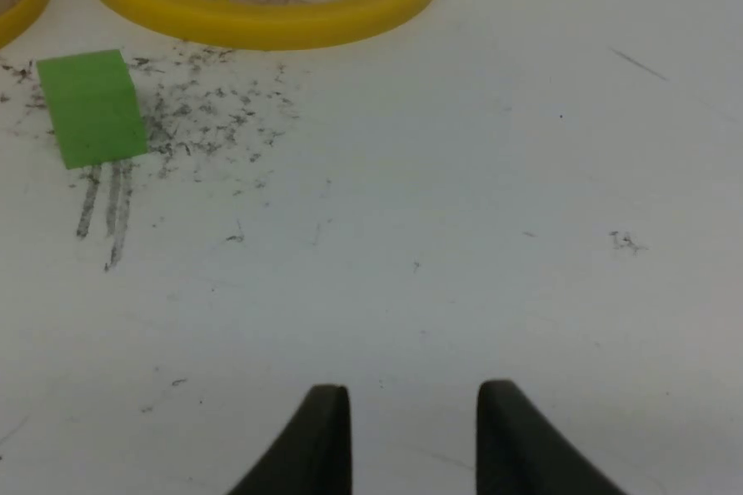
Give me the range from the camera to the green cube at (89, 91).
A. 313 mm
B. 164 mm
A. 313 mm
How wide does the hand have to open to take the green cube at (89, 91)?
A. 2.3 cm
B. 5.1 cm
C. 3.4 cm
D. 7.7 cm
C. 3.4 cm
